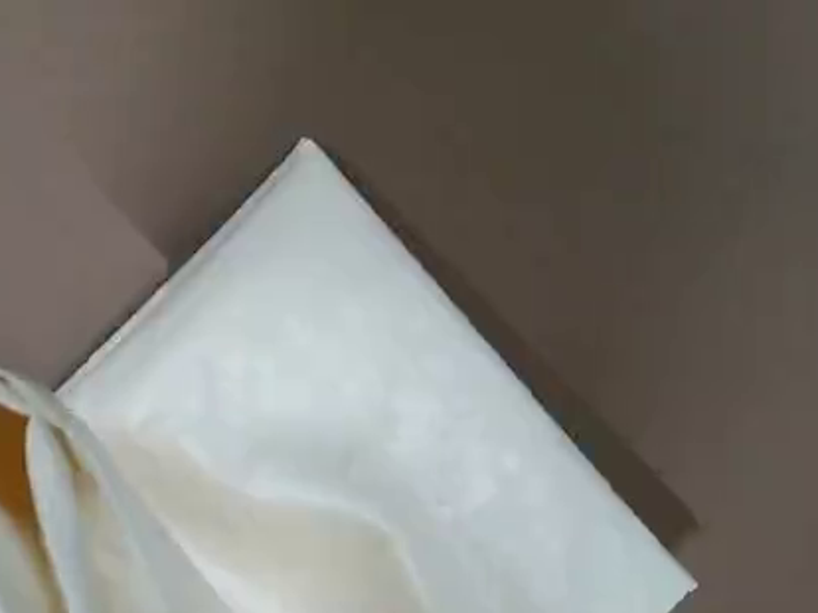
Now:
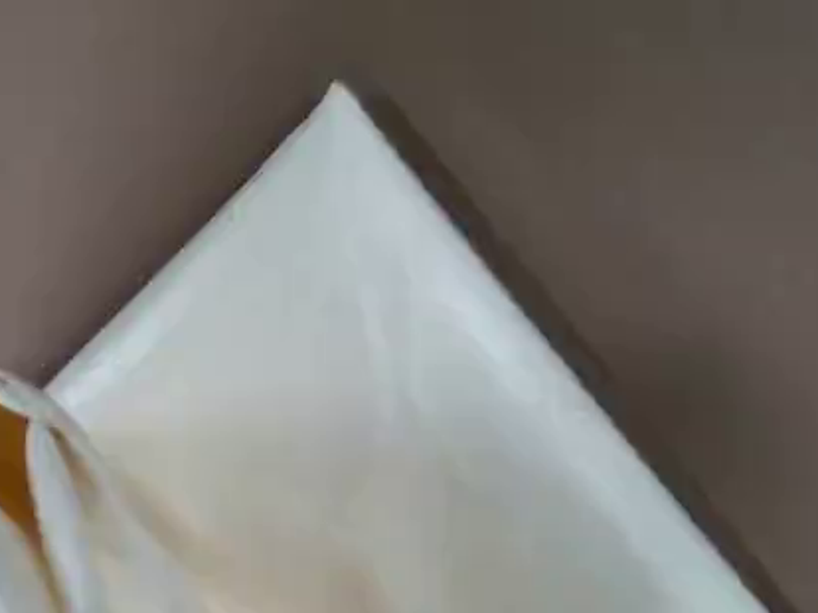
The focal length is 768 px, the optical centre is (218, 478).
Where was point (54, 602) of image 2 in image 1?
moved
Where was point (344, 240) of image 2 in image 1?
[312, 257]
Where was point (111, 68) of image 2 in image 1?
[134, 125]
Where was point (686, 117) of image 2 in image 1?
[560, 170]
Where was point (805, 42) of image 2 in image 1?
[639, 121]
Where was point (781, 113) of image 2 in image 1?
[626, 170]
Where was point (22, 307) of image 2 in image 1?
[65, 304]
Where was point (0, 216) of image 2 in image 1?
[48, 234]
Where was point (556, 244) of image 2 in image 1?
[469, 260]
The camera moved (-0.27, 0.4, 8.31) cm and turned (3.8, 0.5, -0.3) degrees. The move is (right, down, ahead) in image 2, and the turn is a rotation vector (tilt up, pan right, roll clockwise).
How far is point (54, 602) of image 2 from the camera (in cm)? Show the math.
Same point in image 1: it moved, so can't triangulate
Depth: about 13.6 cm
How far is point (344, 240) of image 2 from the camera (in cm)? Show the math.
Same point in image 1: (312, 257)
Lens distortion: small
With the camera's turn undone = (312, 257) rotated by (-3.8, -0.5, 0.3) degrees = (305, 312)
Shift in y = 312 - 240 = 72 px
Pixels from centre = 312 - 478 = -166 px
Depth = (focal length * move down - pixels from centre * move ahead) / shift = (768 * 0.4 - (-166) * 8.31) / 72 = (307.2 - (-1379.46)) / 72 = 1686.66 / 72 = 23.4 cm
